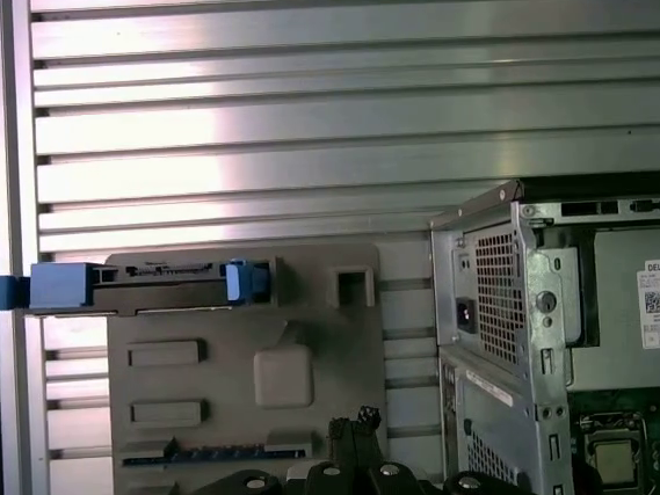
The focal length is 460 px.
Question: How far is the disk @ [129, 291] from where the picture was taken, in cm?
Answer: 21.5 cm

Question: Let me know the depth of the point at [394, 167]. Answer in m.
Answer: 0.380 m

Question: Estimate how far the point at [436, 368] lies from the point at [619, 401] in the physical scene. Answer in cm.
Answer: 14.4 cm

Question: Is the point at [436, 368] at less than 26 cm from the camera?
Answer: No

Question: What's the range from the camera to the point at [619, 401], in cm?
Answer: 35.7 cm

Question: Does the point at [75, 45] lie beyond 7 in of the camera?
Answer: Yes

